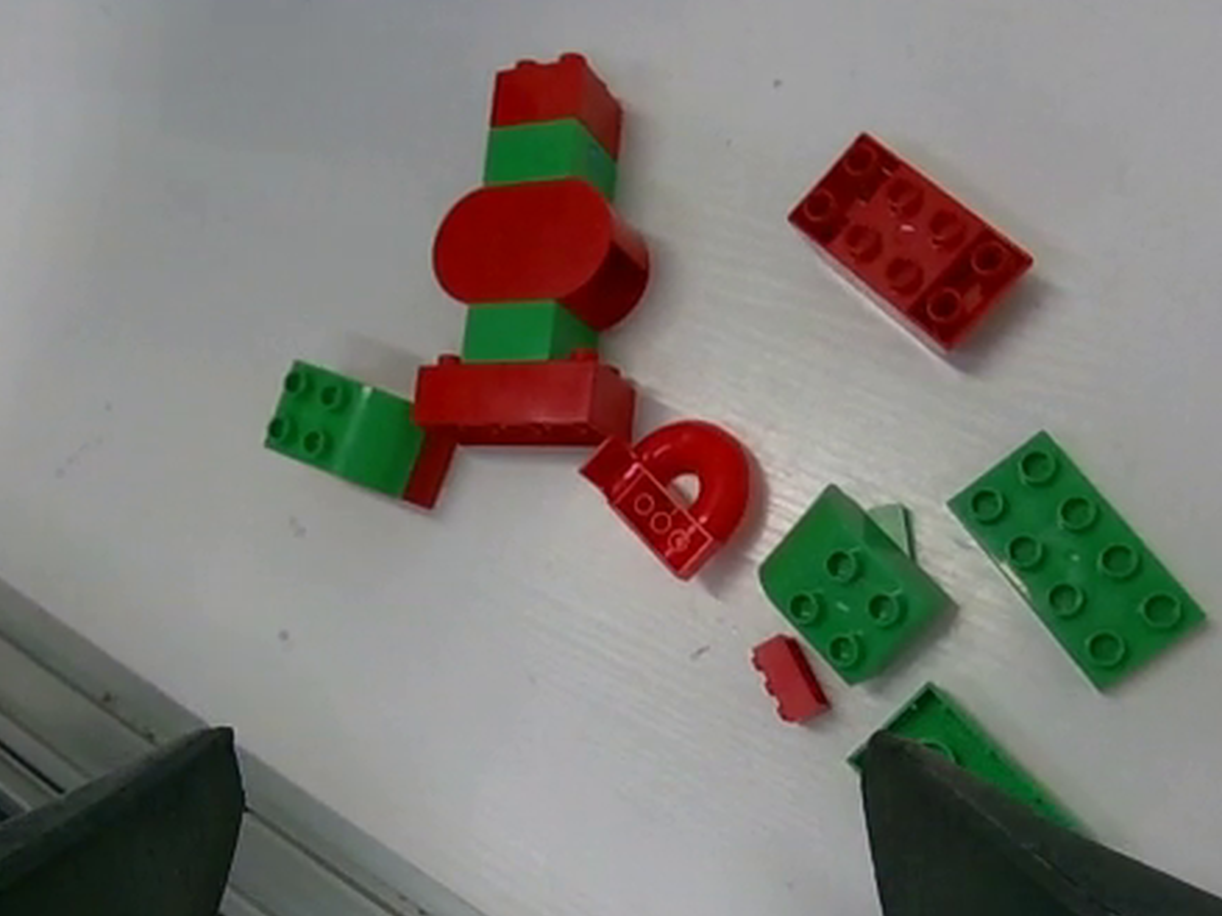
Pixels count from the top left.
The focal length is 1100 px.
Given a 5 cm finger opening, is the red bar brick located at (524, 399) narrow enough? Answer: yes
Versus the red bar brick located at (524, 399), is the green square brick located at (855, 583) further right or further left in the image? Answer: right
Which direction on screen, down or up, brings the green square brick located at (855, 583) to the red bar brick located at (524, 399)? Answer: up
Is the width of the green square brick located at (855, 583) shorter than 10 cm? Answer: yes
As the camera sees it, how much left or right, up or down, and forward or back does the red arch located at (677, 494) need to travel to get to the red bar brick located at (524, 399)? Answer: left: 4.7 cm, up: 2.8 cm, back: 0.7 cm
